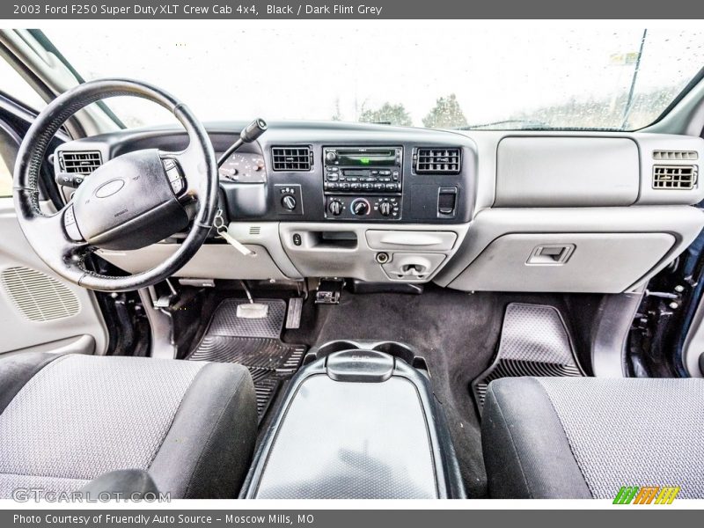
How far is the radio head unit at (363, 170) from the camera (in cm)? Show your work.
Edge pixels: (322, 170), (402, 170)
Physical size ≈ 29.5 cm
Size in pixels = 402 − 322 = 80 px
Focal length ≈ 360 px
Distance = focal length × physical size / size in pixels = 360 × 29.5 / 80 = 132.8 cm
